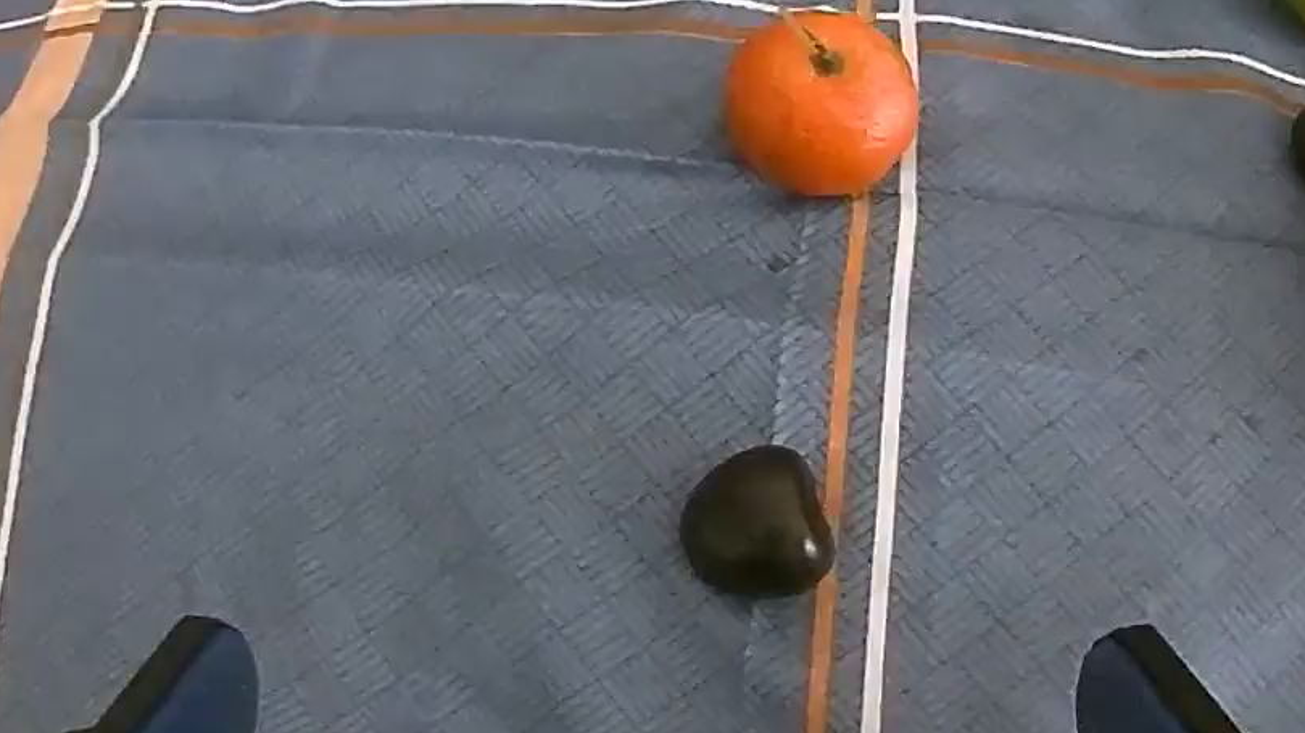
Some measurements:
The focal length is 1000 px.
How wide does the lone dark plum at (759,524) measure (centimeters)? Around 3cm
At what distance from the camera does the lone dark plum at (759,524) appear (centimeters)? Around 17cm
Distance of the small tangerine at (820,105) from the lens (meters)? Around 0.18m
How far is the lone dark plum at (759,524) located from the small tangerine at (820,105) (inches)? Around 3in
